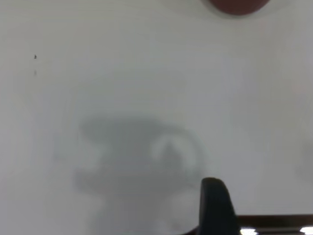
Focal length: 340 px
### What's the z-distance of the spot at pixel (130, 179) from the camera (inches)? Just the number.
17.8

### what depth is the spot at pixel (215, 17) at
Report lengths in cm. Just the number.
47.0

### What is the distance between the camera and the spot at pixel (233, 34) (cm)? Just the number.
46.7

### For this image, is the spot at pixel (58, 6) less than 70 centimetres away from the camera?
yes

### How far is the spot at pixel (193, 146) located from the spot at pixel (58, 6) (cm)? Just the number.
26.7

